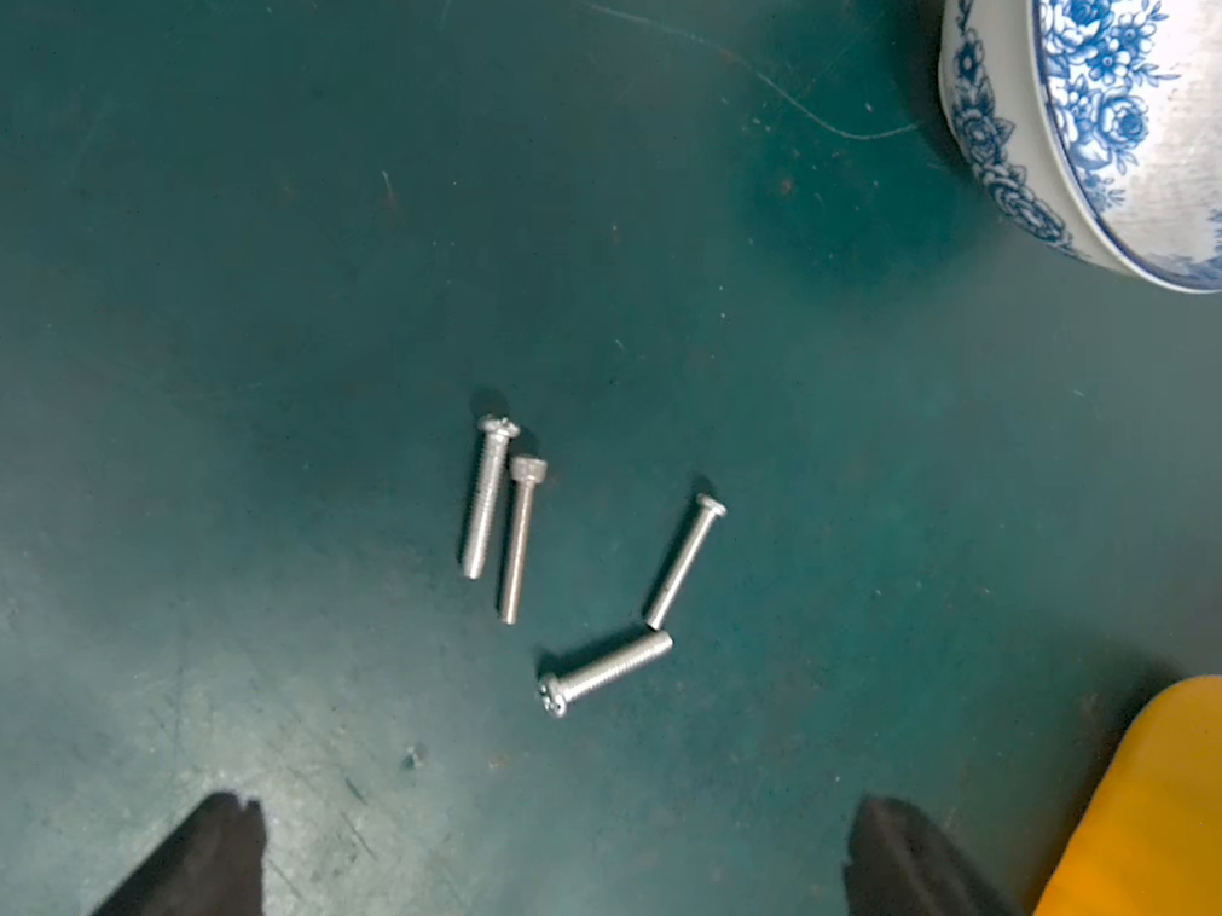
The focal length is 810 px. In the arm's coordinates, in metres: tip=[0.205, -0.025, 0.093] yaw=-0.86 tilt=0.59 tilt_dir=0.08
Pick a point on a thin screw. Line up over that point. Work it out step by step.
Thin screw: pixel (559, 690)
Where the gripper would land: (415, 639)
Gap right in the image ≈ 0.031 m
Gap up in the image ≈ -0.013 m
Image right, in the arm's axes = (cos(yaw), sin(yaw)) = (cos(-0.86), sin(-0.86)) = (0.652, -0.758)
Image up, in the arm's axes = (-sin(yaw), cos(yaw)) = (0.758, 0.652)
Move = gap right × image right + gap up × image up = 0.031 × (0.652, -0.758) + (-0.013) × (0.758, 0.652) = (0.010, -0.032) m
Goal = tip + move = (0.205, -0.025) + (0.010, -0.032) = (0.215, -0.057) m
Distance to move = √(0.010² + (-0.032)²) = 0.034 m
Lined up before moving (within 0.02 m)? 0.034 ≥ 0.02, so no
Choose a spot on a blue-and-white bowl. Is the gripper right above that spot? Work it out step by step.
Blue-and-white bowl: pixel (1154, 21)
Where the gripper would land: (415, 639)
Gap right in the image ≈ 0.202 m
Gap up in the image ≈ 0.146 m
Image right, in the arm's axes = (cos(yaw), sin(yaw)) = (cos(-0.86), sin(-0.86)) = (0.652, -0.758)
Image up, in the arm's axes = (-sin(yaw), cos(yaw)) = (0.758, 0.652)
Move = gap right × image right + gap up × image up = 0.202 × (0.652, -0.758) + 0.146 × (0.758, 0.652) = (0.242, -0.058) m
Goal = tip + move = (0.205, -0.025) + (0.242, -0.058) = (0.447, -0.083) m
Distance to move = √(0.242² + (-0.058)²) = 0.249 m
Lined up (within 0.02 m)? 0.249 ≥ 0.02, so no
